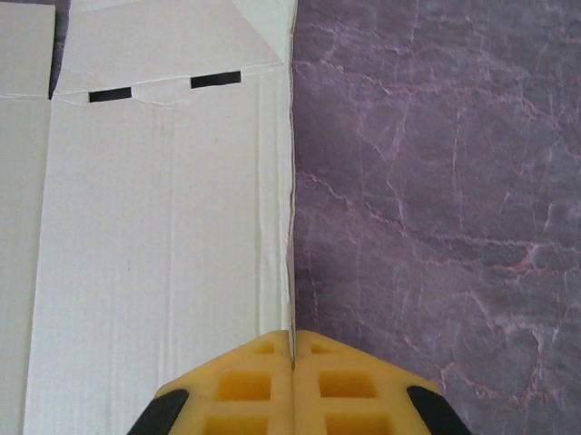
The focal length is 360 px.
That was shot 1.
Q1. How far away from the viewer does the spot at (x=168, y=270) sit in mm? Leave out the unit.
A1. 128

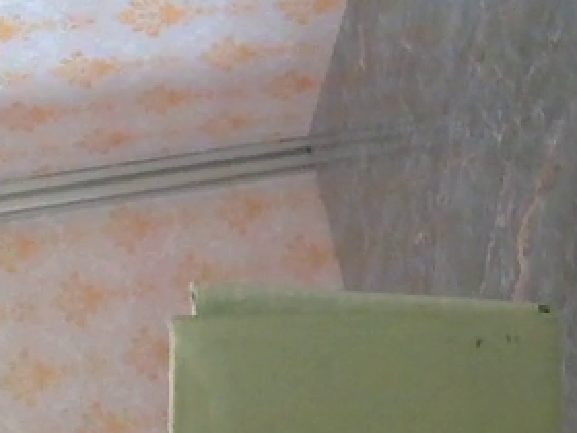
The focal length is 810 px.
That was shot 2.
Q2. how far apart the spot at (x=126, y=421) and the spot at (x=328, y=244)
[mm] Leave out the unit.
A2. 292

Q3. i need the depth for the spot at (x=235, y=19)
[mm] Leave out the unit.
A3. 678

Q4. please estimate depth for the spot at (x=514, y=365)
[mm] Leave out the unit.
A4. 74

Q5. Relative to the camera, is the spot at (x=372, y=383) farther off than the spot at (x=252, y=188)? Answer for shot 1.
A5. nope

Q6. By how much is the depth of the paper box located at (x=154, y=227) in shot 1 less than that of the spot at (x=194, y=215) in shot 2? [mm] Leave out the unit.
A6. 790

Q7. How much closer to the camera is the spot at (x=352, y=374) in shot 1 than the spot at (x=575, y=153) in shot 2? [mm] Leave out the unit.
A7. 284

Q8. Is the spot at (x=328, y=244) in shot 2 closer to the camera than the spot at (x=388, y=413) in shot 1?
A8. nope

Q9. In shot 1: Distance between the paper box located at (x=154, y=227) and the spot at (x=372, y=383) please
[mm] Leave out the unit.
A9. 96

